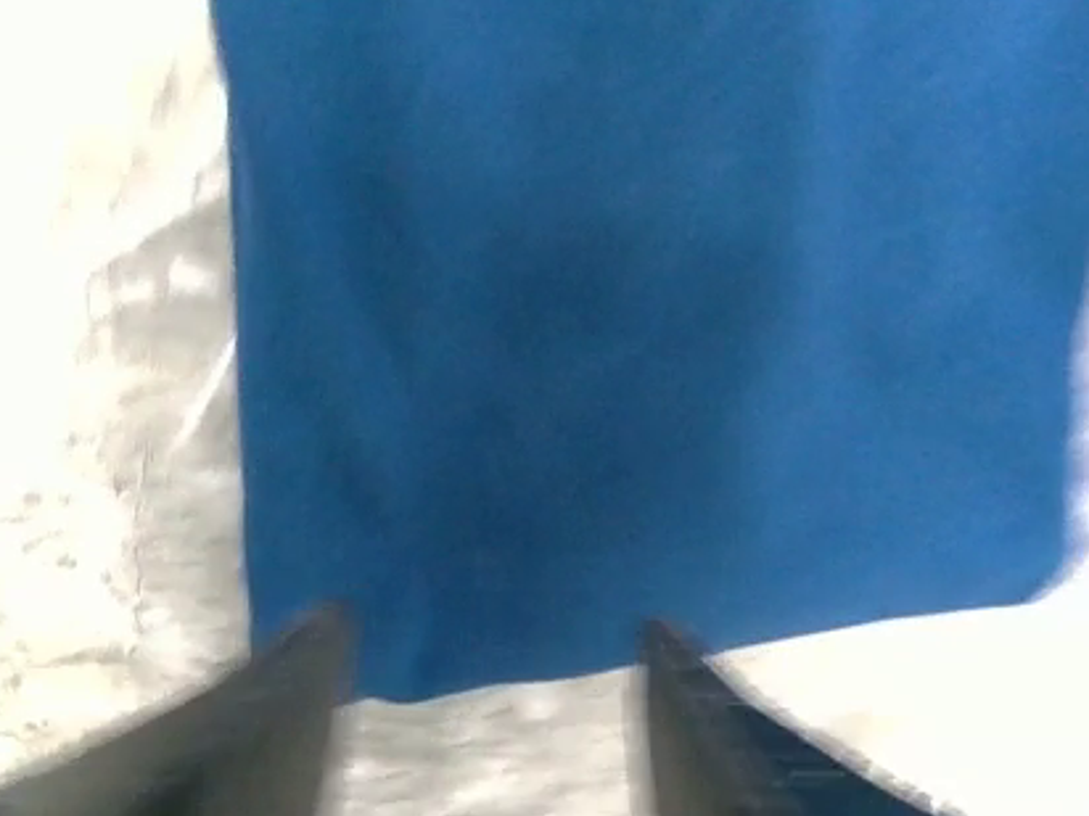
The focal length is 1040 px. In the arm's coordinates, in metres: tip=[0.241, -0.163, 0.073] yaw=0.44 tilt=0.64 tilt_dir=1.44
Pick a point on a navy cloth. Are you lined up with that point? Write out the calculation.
Navy cloth: at (672, 199)
Where the gripper would land, going straight down: (387, 499)
Error right in the picture ≈ 0.058 m
Error up in the picture ≈ 0.056 m
Picture right, in the arm's axes = (cos(yaw), sin(yaw)) = (cos(0.44), sin(0.44)) = (0.905, 0.426)
Picture up, in the arm's axes = (-sin(yaw), cos(yaw)) = (-0.426, 0.905)
Move = error right * picture right + error up * picture up = 0.058 * (0.905, 0.426) + 0.056 * (-0.426, 0.905) = (0.029, 0.075) m
New position = tip + move = (0.241, -0.163) + (0.029, 0.075) = (0.270, -0.088) m
Length of the move = sqrt(0.029^2 + 0.075^2) = 0.080 m
Lined up (within 0.02 m)? 0.080 >= 0.02, so no
